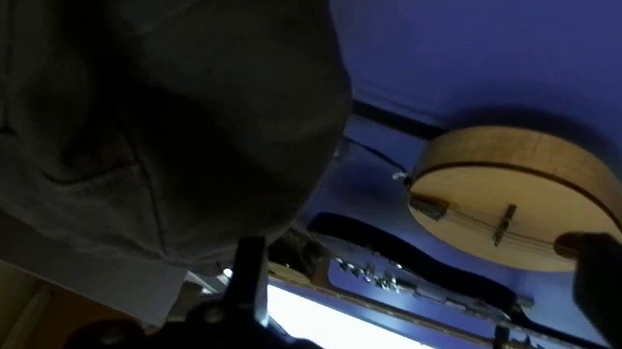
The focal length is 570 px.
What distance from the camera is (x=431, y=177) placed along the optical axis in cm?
74.2

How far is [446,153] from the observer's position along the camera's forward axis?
719 mm

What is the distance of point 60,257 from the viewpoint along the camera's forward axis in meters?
0.295

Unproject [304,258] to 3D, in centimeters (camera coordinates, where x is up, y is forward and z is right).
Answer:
(-23.3, 156.1, -1.9)

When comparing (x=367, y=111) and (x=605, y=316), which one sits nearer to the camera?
(x=605, y=316)

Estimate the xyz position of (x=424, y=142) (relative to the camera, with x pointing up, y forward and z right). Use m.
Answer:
(0.044, 0.791, 0.157)

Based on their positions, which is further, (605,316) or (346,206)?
(346,206)

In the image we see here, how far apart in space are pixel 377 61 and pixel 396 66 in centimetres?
2.8

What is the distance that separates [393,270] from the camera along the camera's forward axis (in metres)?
1.123

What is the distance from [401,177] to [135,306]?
1.817 feet

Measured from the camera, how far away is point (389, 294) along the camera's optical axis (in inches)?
55.88

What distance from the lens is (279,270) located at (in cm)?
161.9

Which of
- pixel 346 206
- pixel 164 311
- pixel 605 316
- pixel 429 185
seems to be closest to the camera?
pixel 605 316

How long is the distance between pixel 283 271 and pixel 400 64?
1.024 meters

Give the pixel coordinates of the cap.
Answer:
(186, 85)

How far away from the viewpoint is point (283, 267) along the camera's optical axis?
62.58 inches

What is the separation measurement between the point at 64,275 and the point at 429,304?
3.755 ft

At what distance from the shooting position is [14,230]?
26.5 cm
